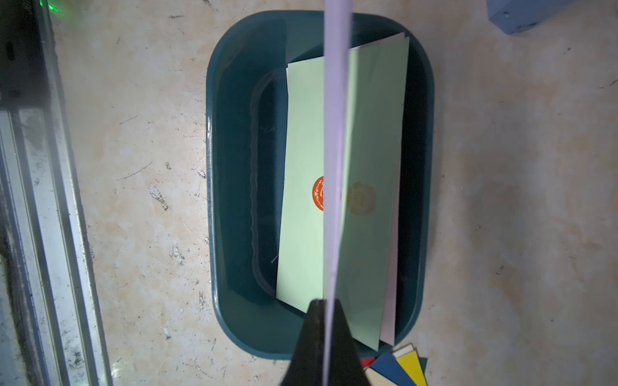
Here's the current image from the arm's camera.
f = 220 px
### Camera distance of the surface at x=365, y=338? Use a full sentence.
The estimated depth of the surface at x=365, y=338 from the camera is 17.0 centimetres.

### Camera distance of the surface at x=464, y=176? Use a full sentence.
The estimated depth of the surface at x=464, y=176 from the camera is 23.2 centimetres.

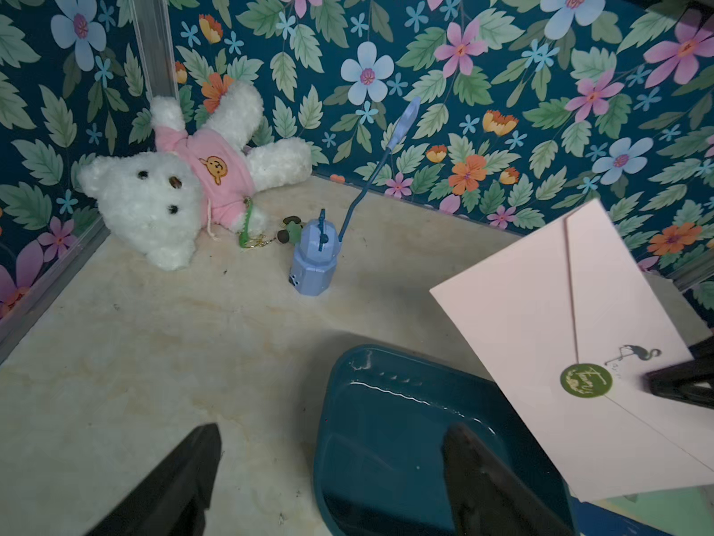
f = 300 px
### Camera distance of the surface at x=112, y=59? Use a full sentence.
The estimated depth of the surface at x=112, y=59 from the camera is 42.2 centimetres.

### Camera distance of the surface at x=155, y=21? Use a full sentence.
The estimated depth of the surface at x=155, y=21 from the camera is 45.6 centimetres.

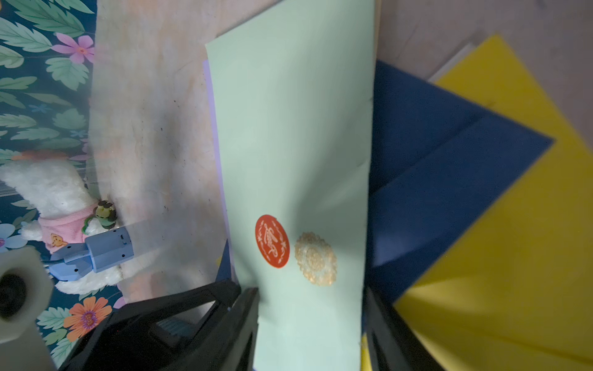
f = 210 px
### Camera distance of the surface at x=309, y=101? Use a full sentence.
The estimated depth of the surface at x=309, y=101 from the camera is 9.4 centimetres.

### Camera distance of the surface at x=492, y=281? Use a full sentence.
The estimated depth of the surface at x=492, y=281 from the camera is 7.1 centimetres.

